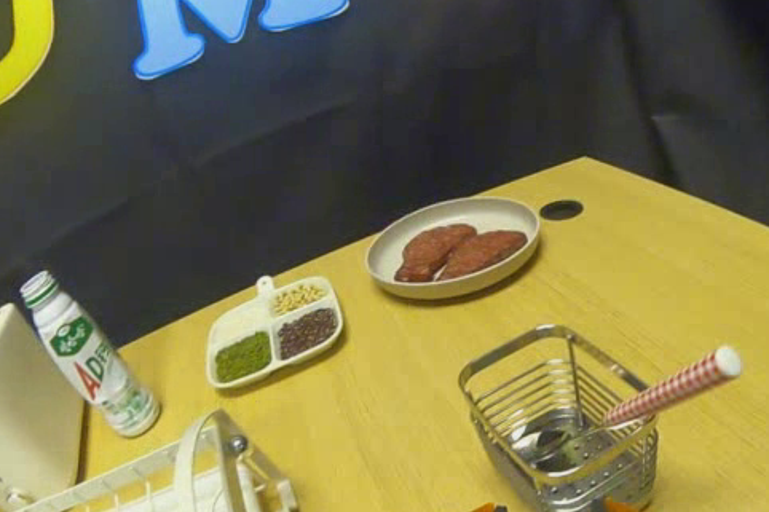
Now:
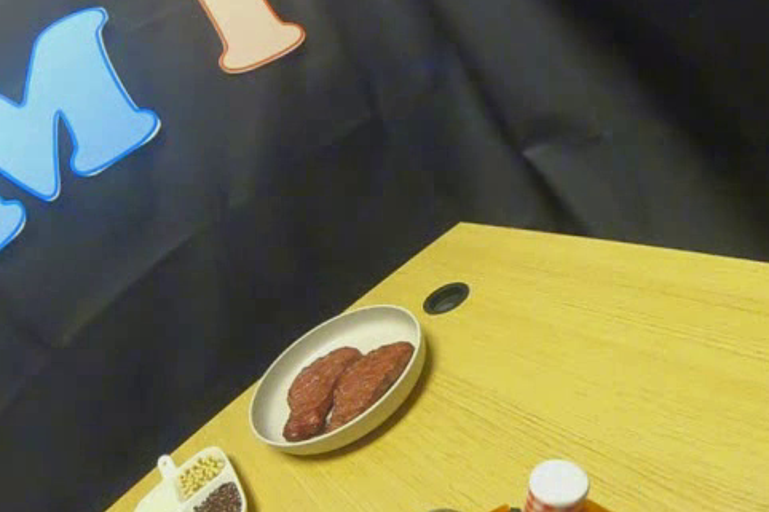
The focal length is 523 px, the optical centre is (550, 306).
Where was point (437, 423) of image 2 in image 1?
[534, 299]
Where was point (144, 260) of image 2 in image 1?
[290, 118]
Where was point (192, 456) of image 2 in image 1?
[294, 282]
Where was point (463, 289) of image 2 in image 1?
[577, 206]
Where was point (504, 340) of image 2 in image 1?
[605, 252]
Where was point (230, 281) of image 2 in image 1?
[362, 156]
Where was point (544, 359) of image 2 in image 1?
[635, 277]
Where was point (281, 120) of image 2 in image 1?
[450, 30]
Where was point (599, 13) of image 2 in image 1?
[763, 15]
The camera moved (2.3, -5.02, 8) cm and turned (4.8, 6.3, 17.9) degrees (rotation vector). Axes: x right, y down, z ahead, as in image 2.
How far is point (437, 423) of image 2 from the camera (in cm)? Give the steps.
Same point in image 1: (534, 299)
Lens distortion: too large to triangulate
Depth by eye ≈ 36.0 cm
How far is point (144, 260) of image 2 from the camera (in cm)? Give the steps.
Same point in image 1: (290, 118)
Lens distortion: too large to triangulate
Depth by eye ≈ 54.9 cm
